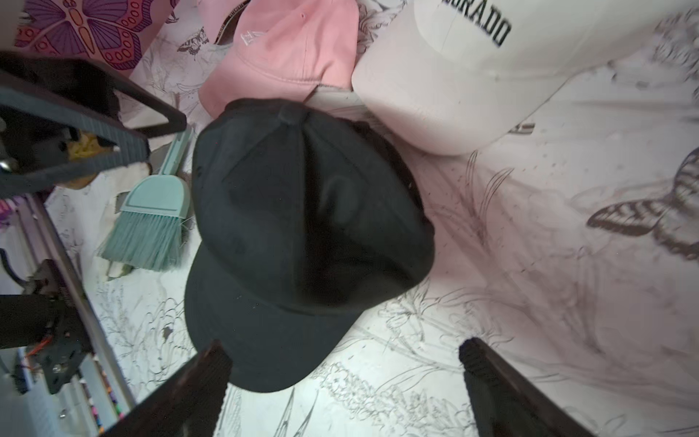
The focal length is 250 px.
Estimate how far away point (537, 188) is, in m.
0.193
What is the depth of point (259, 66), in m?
0.279
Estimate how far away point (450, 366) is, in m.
0.182
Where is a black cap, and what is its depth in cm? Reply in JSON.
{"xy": [316, 229], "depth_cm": 13.8}
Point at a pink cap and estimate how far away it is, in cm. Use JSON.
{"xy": [292, 52], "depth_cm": 26.8}
